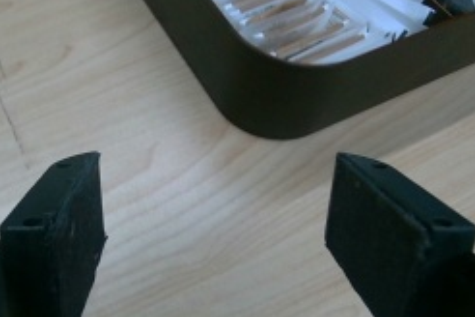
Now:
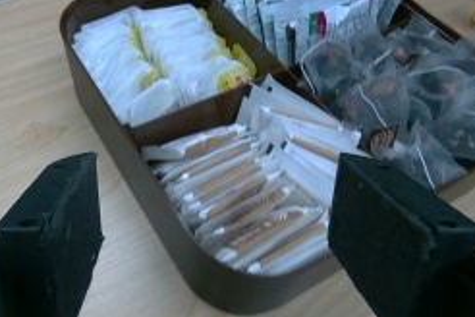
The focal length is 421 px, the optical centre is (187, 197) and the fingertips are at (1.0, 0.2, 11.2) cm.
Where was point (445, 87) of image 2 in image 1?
out of view
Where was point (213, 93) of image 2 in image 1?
out of view
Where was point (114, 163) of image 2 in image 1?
[147, 4]
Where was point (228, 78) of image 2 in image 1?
out of view
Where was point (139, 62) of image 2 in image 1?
out of view
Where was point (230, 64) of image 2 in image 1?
out of view
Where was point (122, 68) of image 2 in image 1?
out of view
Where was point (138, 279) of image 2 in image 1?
[169, 105]
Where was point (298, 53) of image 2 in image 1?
out of view
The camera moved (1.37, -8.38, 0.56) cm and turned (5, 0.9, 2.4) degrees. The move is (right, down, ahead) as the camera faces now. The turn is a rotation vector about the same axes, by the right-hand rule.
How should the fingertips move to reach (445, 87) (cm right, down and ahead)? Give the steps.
Match in image 1: out of view, so can't triangulate
Depth: about 27.1 cm
Right of the camera: about 16.8 cm
Down from the camera: about -7.1 cm
From the fingertips = (right, down, depth) - fingertips = (16.8, -7.1, 27.1) - (1.0, 0.2, 11.2) = (15.8, -7.3, 15.9) cm
Would closing now pinch that exact spot? no
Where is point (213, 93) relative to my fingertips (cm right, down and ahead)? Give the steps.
Match in image 1: out of view, so can't triangulate
Depth: about 30.0 cm
Right of the camera = (x - centre x) * depth / focal length = (213 - 187) * 30.0 / 421 = 1.9 cm
Down from the camera = (y - centre y) * depth / focal length = (93 - 197) * 30.0 / 421 = -7.4 cm
From the fingertips = (right, down, depth) - fingertips = (1.9, -7.4, 30.0) - (1.0, 0.2, 11.2) = (0.9, -7.6, 18.8) cm
Would closing now pinch that exact spot? no
